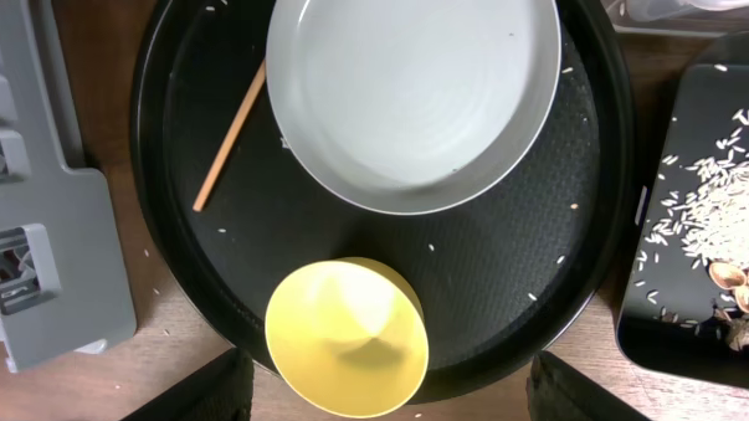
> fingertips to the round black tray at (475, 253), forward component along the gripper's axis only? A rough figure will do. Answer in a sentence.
For the fingertips to be even with the round black tray at (475, 253), the arm must advance 0.18 m.
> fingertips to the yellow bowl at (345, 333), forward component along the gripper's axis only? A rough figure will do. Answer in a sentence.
For the fingertips to be even with the yellow bowl at (345, 333), the arm must advance 0.19 m.
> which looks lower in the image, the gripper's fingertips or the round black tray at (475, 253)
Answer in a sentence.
The gripper's fingertips are lower in the image.
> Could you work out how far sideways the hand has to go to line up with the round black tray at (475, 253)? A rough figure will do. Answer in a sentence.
The sideways correction needed to align the end effector with the round black tray at (475, 253) is 0.06 m right.
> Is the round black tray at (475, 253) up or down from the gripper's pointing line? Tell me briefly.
It's down in the gripper's frame.
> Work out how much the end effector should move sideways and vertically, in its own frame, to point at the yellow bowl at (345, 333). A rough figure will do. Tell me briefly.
It's 0.03 m left and 0.14 m down.
